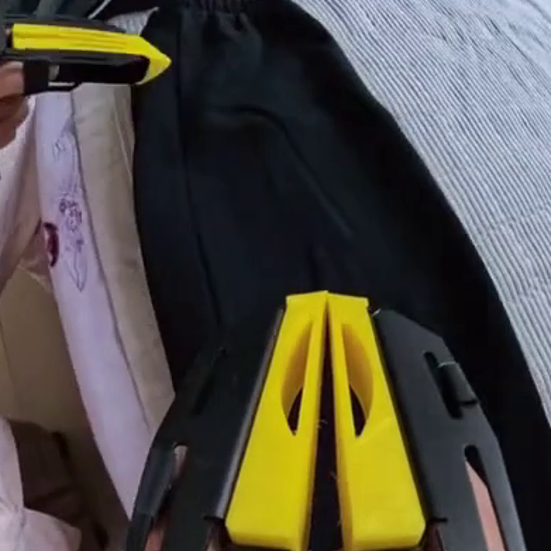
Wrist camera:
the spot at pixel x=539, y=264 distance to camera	42.4 cm
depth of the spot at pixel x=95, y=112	43.8 cm
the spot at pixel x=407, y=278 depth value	36.4 cm
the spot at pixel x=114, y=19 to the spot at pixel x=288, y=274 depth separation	14.7 cm
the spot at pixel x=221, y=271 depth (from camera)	34.8 cm
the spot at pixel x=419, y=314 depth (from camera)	35.2 cm
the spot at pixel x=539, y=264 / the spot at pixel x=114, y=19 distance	68.6 cm
